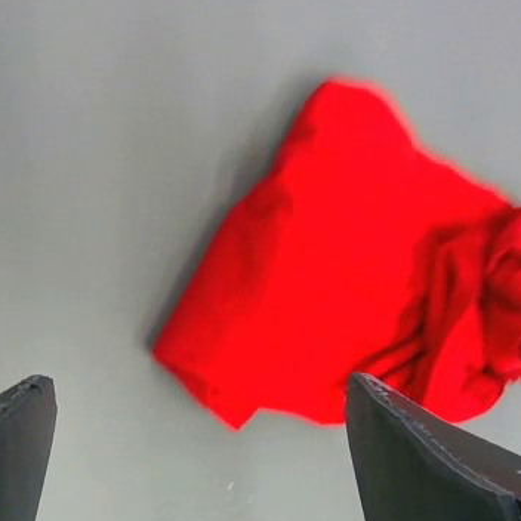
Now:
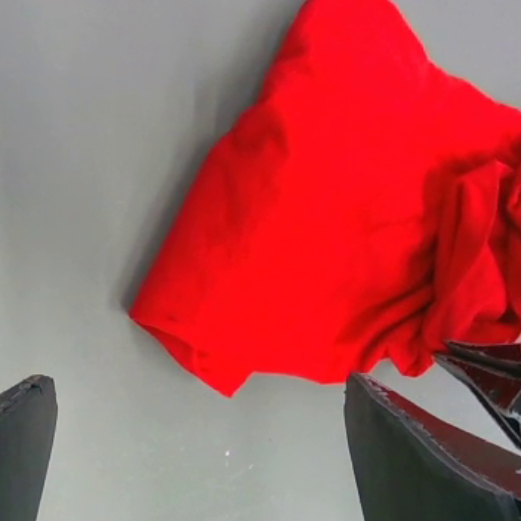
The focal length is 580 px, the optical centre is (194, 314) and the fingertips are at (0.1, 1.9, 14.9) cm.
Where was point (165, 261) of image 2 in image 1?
[185, 307]
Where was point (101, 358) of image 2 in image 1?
[122, 392]
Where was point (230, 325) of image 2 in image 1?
[242, 365]
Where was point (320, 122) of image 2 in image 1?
[323, 194]
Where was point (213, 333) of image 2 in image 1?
[227, 371]
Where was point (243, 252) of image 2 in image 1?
[255, 302]
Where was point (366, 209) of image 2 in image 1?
[362, 270]
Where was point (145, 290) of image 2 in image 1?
[167, 332]
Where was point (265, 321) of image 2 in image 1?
[273, 363]
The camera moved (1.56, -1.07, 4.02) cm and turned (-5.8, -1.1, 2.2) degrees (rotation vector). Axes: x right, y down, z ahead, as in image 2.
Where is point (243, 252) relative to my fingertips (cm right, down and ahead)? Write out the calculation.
Match in image 1: (255, 302)
Lens distortion: small
With the camera's turn undone = (255, 302) rotated by (5.8, 1.1, -2.2) degrees = (265, 240)
Shift in x = 265 - 243 = 22 px
Pixels from centre = 265 - 194 = 71 px
Depth = (focal length * move right - pixels from centre * move ahead) / shift = (580 * 1.56 - 71 * 4.02) / 22 = (904.8 - 285.42) / 22 = 619.38 / 22 = 28.2 cm
Right of the camera = (x - centre x) * depth / focal length = (243 - 194) * 28.2 / 580 = 2.4 cm
Down from the camera = (y - centre y) * depth / focal length = (252 - 314) * 28.2 / 580 = -3.0 cm
Offset = (right, down, depth) - fingertips = (2.4, -3.0, 28.2) - (0.1, 1.9, 14.9) = (2.3, -4.9, 13.3) cm
Would the fingertips close on that exact spot? no
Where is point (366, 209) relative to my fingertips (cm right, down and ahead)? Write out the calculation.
Match in image 1: (362, 270)
Lens distortion: small
With the camera's turn undone = (362, 270) rotated by (5.8, 1.1, -2.2) degrees = (374, 203)
Shift in x = 374 - 366 = 8 px, too small to triangulate
Depth by eye ≈ 35.2 cm
Right of the camera = (x - centre x) * depth / focal length = (366 - 194) * 35.2 / 580 = 10.4 cm
Down from the camera = (y - centre y) * depth / focal length = (209 - 314) * 35.2 / 580 = -6.4 cm
Offset = (right, down, depth) - fingertips = (10.4, -6.4, 35.2) - (0.1, 1.9, 14.9) = (10.3, -8.3, 20.3) cm
Would the fingertips close on that exact spot? no
